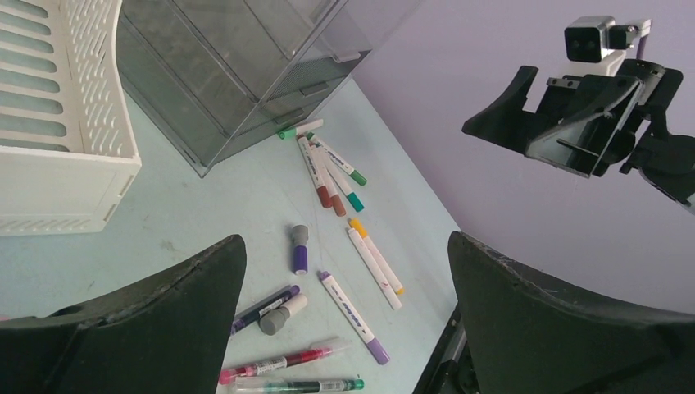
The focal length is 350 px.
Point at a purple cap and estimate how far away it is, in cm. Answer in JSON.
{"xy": [374, 348], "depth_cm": 39.2}
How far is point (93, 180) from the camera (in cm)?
21.6
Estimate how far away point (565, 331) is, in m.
0.07
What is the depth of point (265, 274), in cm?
35.2
